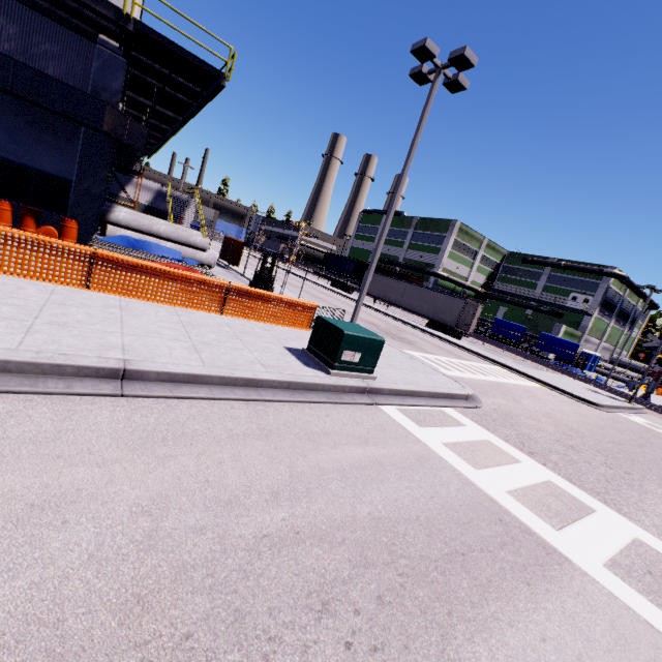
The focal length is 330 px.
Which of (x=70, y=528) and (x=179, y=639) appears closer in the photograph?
(x=179, y=639)

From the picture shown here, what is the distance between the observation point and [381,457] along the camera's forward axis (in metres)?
5.39

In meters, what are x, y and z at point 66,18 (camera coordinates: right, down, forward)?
(-9.37, -11.09, 11.73)

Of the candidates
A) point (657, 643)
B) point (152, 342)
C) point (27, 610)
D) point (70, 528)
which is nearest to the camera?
point (27, 610)

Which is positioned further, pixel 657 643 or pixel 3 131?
pixel 3 131

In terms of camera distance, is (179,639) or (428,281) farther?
(428,281)

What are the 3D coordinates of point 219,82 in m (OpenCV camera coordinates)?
(-4.15, -9.28, 12.35)

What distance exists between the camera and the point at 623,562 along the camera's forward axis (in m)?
4.75

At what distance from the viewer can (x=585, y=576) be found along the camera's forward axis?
4176 millimetres

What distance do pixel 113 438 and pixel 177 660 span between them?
97.5 inches

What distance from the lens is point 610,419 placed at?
16.1 m

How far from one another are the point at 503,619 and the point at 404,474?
2091mm

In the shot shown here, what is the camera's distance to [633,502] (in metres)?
7.01

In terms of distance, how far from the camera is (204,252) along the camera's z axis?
65.9 feet

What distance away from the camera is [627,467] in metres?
9.33

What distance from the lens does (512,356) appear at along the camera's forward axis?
3106 cm

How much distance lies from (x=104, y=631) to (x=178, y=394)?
3255 mm

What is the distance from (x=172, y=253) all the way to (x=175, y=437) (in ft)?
51.3

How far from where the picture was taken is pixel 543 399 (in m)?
15.3

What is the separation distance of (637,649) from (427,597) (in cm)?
230

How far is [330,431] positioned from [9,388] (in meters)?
4.34

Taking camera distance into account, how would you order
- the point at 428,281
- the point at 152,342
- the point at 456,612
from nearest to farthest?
the point at 456,612 → the point at 152,342 → the point at 428,281

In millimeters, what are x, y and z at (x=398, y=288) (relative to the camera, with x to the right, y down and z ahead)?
(7356, -4661, 35938)
